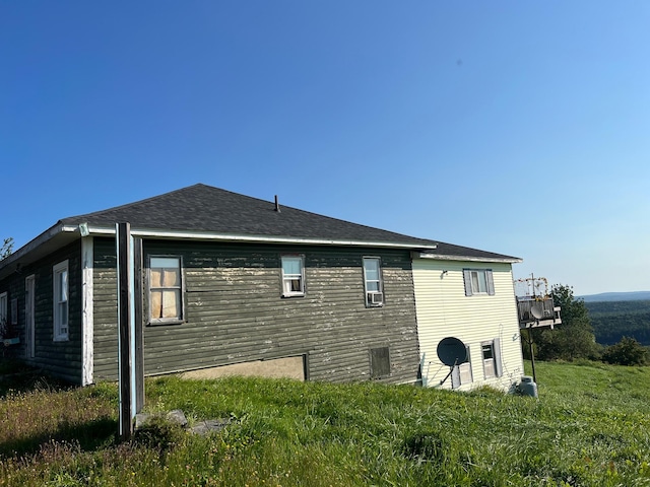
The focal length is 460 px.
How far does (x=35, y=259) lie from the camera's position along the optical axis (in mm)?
13438

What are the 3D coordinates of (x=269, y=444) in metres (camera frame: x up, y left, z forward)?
(-2.33, 0.64, 5.27)

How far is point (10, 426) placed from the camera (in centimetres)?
621

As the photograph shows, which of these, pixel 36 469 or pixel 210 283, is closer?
pixel 36 469

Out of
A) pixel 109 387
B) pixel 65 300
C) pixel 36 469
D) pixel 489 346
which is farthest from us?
pixel 489 346

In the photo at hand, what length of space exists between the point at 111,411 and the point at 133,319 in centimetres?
187

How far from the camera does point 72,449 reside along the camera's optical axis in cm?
513

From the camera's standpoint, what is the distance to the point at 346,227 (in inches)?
640

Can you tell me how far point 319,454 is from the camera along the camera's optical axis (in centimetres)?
506

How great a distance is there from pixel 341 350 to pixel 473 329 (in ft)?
25.1

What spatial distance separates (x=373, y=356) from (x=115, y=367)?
26.6 feet

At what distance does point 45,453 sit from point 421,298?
14.1m

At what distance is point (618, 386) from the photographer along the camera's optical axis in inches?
1042

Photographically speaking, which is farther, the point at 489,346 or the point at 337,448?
the point at 489,346

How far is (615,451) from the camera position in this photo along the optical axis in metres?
5.92

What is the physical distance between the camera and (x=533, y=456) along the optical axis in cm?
530

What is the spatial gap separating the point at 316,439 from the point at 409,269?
11.8 meters

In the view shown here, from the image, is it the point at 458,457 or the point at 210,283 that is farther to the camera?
the point at 210,283

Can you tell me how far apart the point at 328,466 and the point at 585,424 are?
197 inches

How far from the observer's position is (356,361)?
48.5ft

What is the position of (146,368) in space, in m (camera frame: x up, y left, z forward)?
(-2.93, 4.16, 10.62)

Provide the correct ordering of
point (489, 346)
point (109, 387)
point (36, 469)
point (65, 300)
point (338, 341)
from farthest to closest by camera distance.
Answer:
point (489, 346) > point (338, 341) > point (65, 300) > point (109, 387) > point (36, 469)

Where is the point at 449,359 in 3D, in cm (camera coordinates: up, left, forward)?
(-412, -441, 1612)
